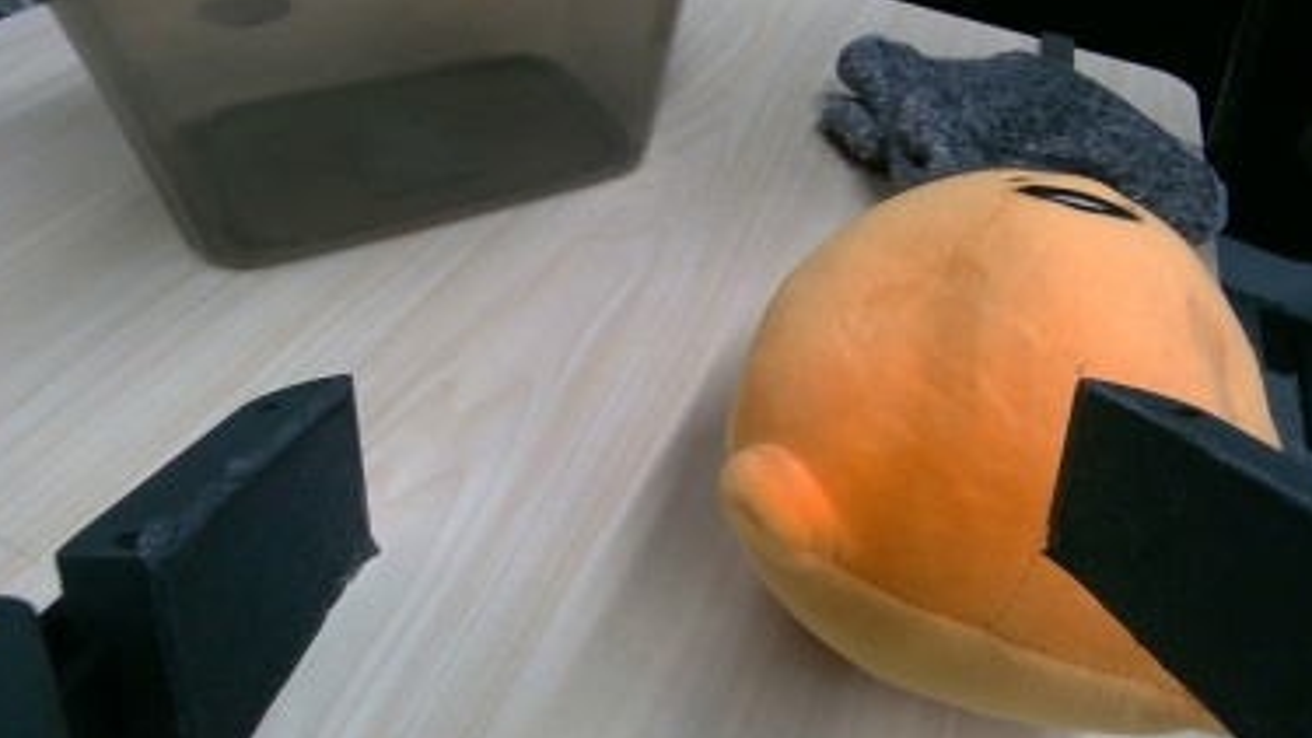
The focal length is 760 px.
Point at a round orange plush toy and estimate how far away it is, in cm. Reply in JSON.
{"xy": [981, 477], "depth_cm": 13.9}
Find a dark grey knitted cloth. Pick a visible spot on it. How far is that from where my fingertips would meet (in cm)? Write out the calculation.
Where the fingertips would meet: at (704, 407), depth ≈ 11.4 cm
Dark grey knitted cloth: at (1019, 124), depth ≈ 36.3 cm
Ahead = object depth − fingertip depth = 36.3 − 11.4 = 24.9 cm
Right of the fingertips ≈ 17.3 cm
Down from the fingertips ≈ -12.0 cm
Straight-line distance = √(ahead² + right² + down²) = √(24.9² + 17.3² + (-12.0)²) = 32.6 cm
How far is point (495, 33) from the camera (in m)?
0.278
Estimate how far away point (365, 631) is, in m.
0.199
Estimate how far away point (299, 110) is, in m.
0.259
